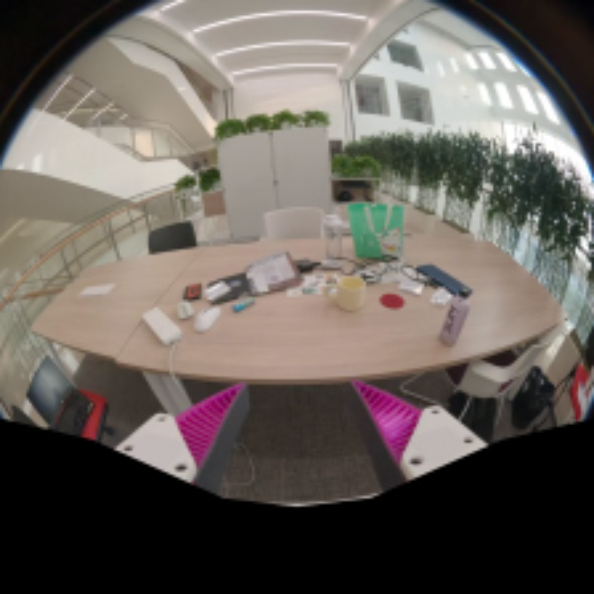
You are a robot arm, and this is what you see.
Input: Which has the lower depth value, the small yellow cup at pixel <348, 293> or the table at pixel <293, 359>? Tell me briefly.
Output: The table.
Input: Which one is closer to the lens, the white cabinet at pixel <274, 181> or point <144, 157>, in this image? Answer in a sentence.
Output: That's the white cabinet at pixel <274, 181>.
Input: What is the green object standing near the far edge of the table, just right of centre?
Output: A green bag with handles
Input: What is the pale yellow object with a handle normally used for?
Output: Holding drinks
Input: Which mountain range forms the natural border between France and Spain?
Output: The Pyrenees form the natural border between France and Spain.
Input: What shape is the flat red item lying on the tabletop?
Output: The flat red item is round, like a disc.
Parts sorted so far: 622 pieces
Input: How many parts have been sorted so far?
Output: 622 pieces
